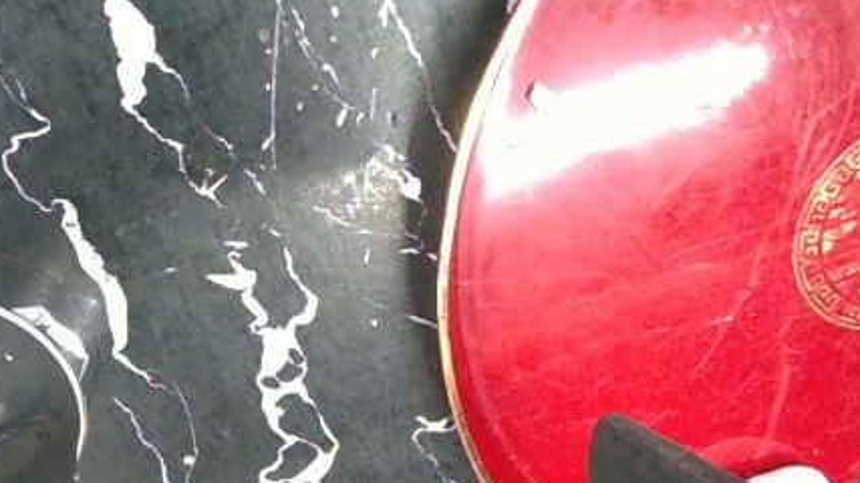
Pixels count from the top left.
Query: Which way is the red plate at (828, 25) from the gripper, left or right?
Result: It's right for the red plate at (828, 25).
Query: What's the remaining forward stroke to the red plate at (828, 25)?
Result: 5.2 inches ahead.
